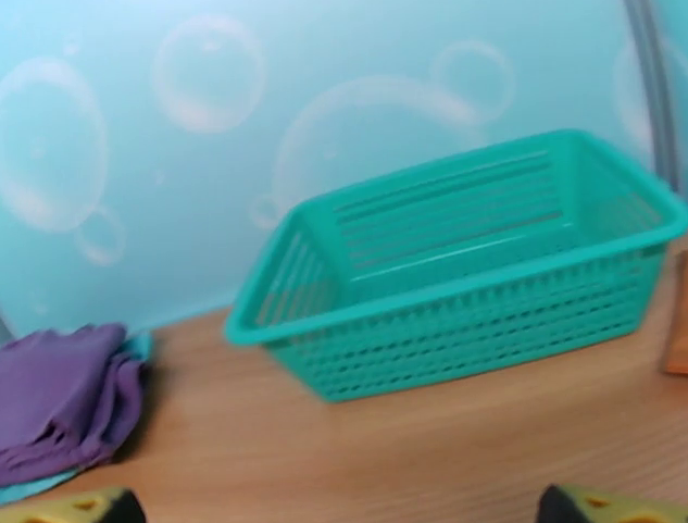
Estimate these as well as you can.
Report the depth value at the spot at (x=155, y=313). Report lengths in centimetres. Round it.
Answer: 68 cm, roughly.
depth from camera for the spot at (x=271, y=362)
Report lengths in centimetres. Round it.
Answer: 45 cm from the camera.
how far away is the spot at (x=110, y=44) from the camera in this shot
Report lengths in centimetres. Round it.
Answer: 50 cm or so.
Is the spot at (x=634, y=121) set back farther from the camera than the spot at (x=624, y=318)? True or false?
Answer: true
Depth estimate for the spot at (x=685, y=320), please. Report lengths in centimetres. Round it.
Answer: About 26 cm.
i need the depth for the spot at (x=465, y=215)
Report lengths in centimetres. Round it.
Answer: 49 cm from the camera.
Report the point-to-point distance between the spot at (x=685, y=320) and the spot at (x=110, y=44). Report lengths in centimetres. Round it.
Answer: Approximately 70 cm.
